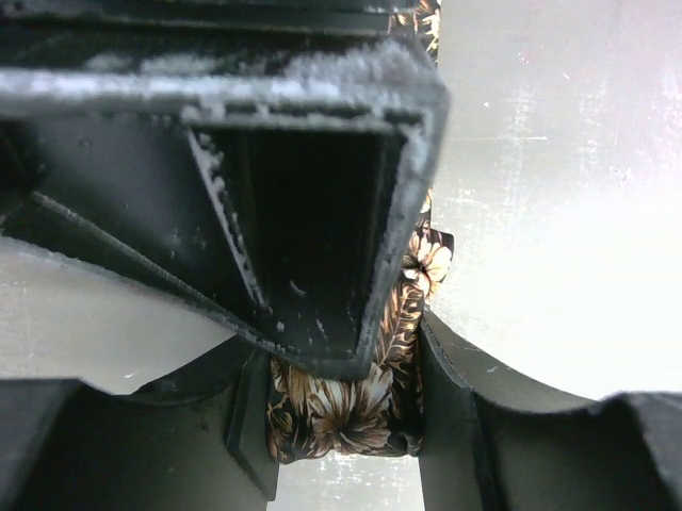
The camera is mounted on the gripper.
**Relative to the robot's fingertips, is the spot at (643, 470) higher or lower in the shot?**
Lower

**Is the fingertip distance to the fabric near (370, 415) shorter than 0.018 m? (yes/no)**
No

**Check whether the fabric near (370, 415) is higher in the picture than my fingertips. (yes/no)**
No

